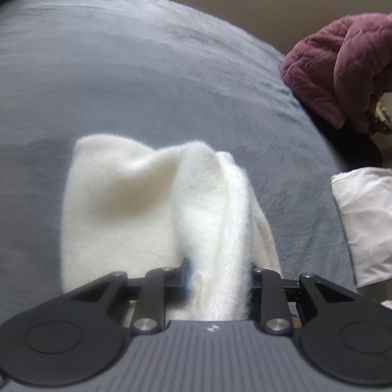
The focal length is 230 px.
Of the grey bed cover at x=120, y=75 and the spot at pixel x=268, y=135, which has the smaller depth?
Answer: The grey bed cover at x=120, y=75.
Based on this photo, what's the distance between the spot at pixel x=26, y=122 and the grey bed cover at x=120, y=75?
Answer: 7.2 inches.
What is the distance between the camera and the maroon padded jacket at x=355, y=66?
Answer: 18.3 inches.
